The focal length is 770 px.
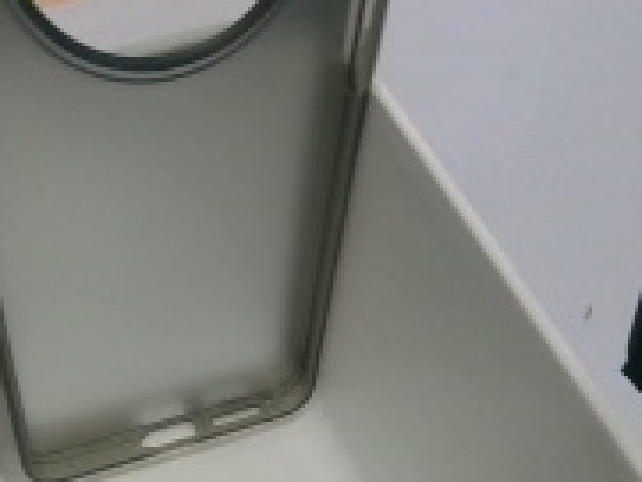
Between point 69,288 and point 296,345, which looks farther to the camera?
point 296,345

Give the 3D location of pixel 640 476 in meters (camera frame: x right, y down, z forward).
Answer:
(0.051, 0.038, 0.131)

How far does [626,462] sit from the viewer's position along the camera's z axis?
0.132 meters

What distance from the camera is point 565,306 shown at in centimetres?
26.5

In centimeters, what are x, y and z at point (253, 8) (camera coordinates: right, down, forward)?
(-1.3, -4.2, 14.2)

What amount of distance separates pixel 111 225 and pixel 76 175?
15 millimetres

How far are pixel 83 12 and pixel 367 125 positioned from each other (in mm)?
157

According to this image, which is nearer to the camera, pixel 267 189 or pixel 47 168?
pixel 47 168

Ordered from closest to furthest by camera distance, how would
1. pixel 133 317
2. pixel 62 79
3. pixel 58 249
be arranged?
pixel 62 79 → pixel 58 249 → pixel 133 317

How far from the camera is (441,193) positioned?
0.492 feet

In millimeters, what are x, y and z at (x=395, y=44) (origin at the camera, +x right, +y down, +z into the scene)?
(27, -75, 306)

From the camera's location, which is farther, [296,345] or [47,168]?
[296,345]

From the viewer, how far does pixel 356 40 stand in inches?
5.97

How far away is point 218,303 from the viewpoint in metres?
0.180

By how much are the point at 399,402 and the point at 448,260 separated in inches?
1.76

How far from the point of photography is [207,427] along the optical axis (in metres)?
0.202

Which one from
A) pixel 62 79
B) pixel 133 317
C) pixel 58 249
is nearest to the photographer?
pixel 62 79

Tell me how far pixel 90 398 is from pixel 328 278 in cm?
6.5

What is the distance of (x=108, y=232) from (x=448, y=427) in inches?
3.30

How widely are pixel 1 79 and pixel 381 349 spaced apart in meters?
0.103

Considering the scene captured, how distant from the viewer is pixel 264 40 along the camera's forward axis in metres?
0.144

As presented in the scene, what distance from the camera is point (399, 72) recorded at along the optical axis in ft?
0.981

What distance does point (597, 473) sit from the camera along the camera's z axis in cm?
13.8
